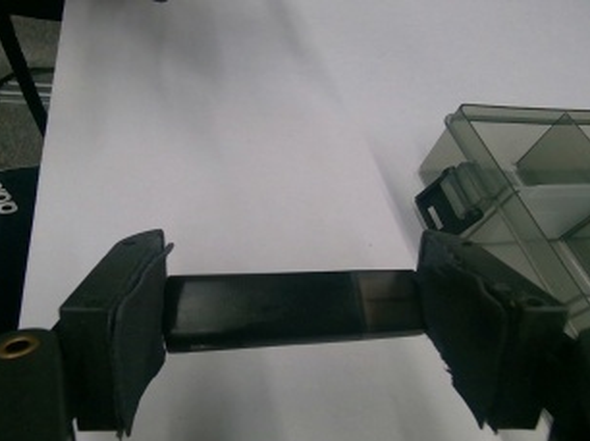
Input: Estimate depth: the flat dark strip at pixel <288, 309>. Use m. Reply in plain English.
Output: In camera coordinates, the flat dark strip at pixel <288, 309> has a depth of 0.085 m.
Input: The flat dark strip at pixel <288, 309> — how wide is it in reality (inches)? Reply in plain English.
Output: The breadth of the flat dark strip at pixel <288, 309> is about 0.6 in.
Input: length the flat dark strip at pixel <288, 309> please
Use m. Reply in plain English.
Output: The longest side of the flat dark strip at pixel <288, 309> is approximately 0.052 m.
